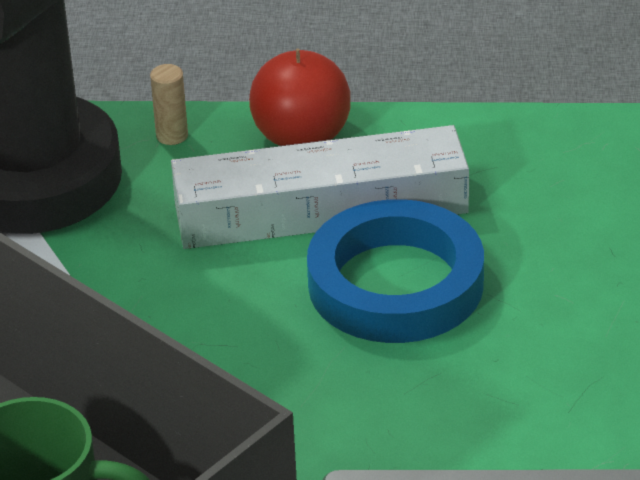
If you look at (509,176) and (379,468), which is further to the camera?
(509,176)

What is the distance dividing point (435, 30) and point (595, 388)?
1.579 metres

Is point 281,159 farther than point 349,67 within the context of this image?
No

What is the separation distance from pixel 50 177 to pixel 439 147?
0.827 ft

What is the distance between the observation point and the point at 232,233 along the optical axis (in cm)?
154.7

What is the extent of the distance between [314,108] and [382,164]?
0.224 ft

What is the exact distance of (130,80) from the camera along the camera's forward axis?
291.8cm

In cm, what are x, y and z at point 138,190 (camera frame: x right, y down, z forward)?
(-12.0, -3.3, 159.8)

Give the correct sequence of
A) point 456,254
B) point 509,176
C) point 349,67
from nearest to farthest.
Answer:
point 456,254, point 509,176, point 349,67

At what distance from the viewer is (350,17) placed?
3.005 m

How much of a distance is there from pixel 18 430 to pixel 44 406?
2.4 centimetres

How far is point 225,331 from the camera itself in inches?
58.56

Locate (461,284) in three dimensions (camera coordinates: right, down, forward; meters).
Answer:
(0.087, 0.027, 1.478)

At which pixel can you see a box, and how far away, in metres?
(314, 184), 1.535 metres

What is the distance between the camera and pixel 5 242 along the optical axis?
53.98 inches

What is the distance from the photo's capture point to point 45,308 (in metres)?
1.376

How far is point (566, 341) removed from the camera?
1.470 m

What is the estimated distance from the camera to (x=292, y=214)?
60.81 inches
